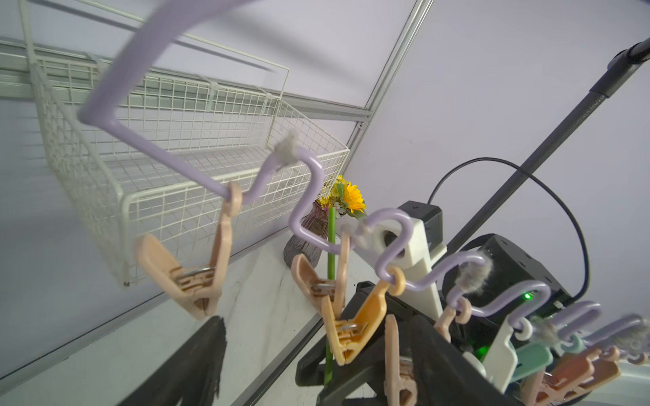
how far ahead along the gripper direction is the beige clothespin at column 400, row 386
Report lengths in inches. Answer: 0.5
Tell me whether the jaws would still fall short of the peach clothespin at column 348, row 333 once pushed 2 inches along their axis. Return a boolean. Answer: false
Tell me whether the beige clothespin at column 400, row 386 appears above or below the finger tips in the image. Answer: below
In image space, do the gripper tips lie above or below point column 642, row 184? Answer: below
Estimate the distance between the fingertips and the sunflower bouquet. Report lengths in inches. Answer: 16.3
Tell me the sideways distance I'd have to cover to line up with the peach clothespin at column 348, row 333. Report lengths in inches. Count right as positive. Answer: 0.6
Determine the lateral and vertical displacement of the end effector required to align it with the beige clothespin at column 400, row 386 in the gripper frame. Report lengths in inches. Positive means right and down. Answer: [1.9, 2.8]
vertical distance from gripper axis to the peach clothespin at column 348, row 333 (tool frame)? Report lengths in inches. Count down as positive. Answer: 1.3
